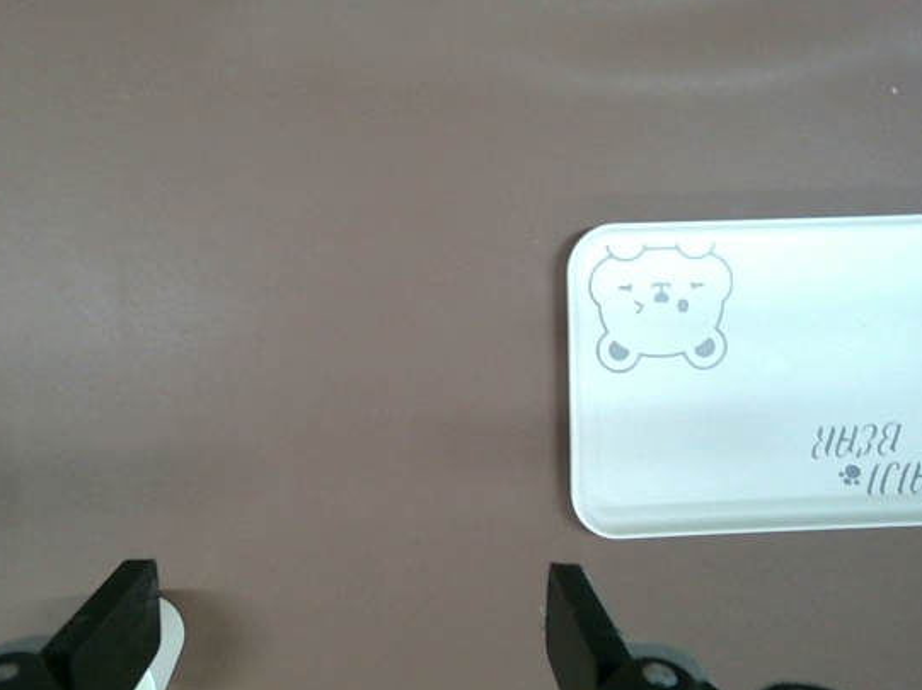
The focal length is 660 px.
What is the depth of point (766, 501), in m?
0.48
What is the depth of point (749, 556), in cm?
48.0
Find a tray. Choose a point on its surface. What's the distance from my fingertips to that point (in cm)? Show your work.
Where the fingertips would meet: pixel (352, 597), depth ≈ 16.4 cm
Tray: pixel (750, 367), depth ≈ 47.2 cm
Forward = object depth - fingertip depth = 47.2 - 16.4 = 30.8 cm
Right of the fingertips ≈ 26.6 cm
Down from the fingertips ≈ -4.9 cm
Straight-line distance = √(forward² + right² + down²) = √(30.8² + 26.6² + (-4.9)²) = 41.0 cm
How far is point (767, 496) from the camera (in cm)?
47.6
